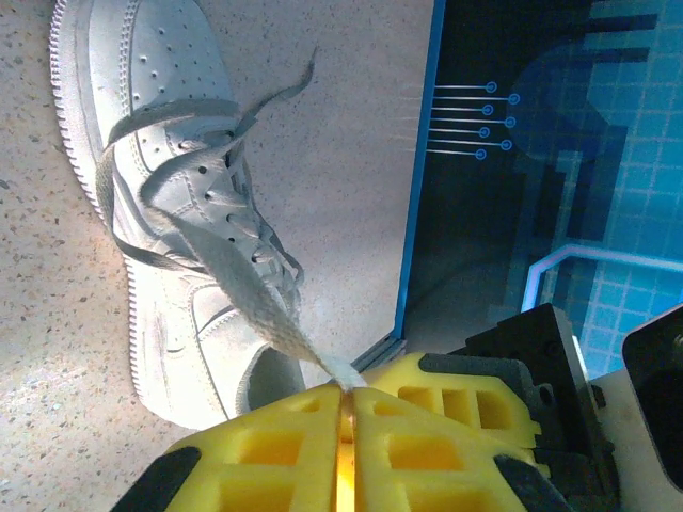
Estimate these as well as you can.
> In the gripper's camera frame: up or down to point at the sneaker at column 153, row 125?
Head up to aim at the sneaker at column 153, row 125.
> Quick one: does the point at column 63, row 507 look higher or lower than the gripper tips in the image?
In the image, the point at column 63, row 507 appears lower than the gripper tips.
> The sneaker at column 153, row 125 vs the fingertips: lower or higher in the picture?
The sneaker at column 153, row 125 is higher in the picture.
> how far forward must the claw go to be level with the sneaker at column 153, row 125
5.1 inches.
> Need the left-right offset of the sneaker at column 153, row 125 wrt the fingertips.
Around 3.6 inches to the left.
